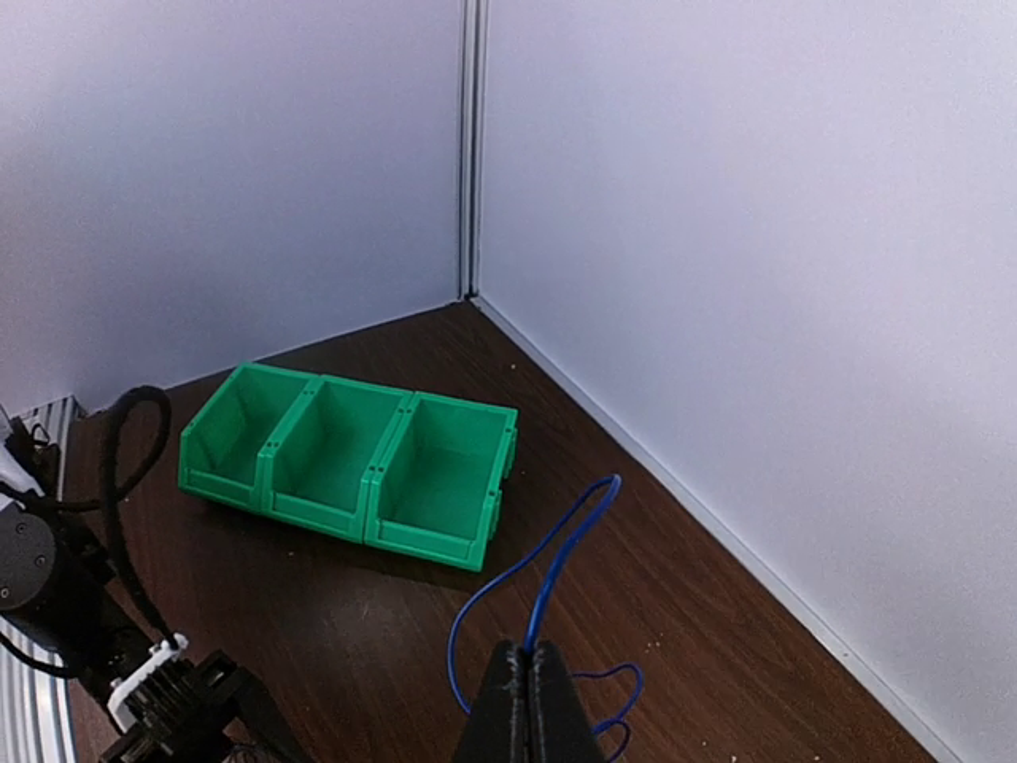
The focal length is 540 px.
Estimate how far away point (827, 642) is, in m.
0.45
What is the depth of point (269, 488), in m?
0.51
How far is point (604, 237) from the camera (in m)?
0.64
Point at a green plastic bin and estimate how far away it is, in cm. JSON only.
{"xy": [436, 501], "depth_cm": 58.5}
